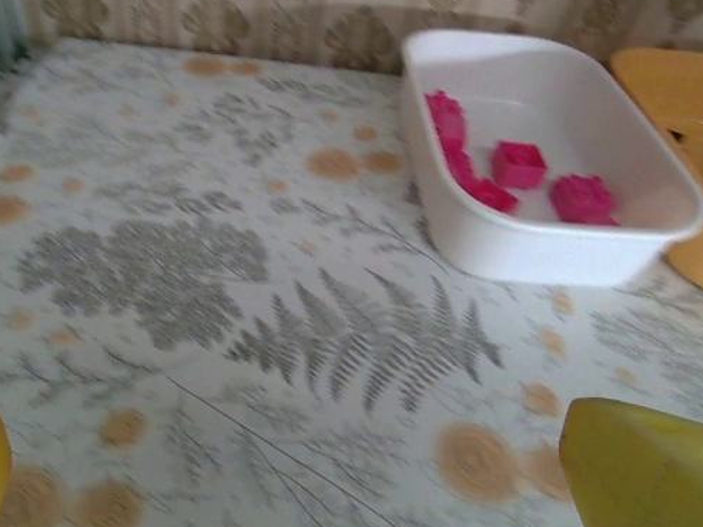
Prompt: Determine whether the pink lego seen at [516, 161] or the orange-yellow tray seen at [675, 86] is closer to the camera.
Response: the pink lego

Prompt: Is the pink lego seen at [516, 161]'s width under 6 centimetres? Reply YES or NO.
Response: YES

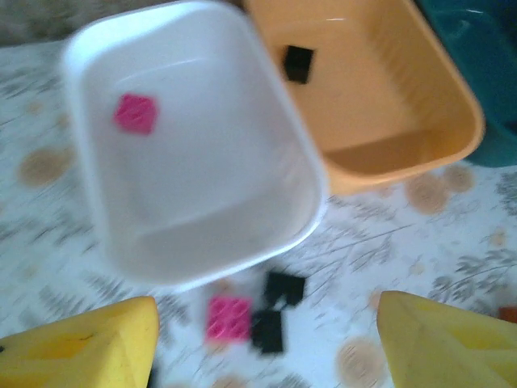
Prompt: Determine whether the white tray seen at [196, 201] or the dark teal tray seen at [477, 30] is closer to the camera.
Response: the white tray

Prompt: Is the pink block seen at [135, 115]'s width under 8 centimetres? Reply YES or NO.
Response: YES

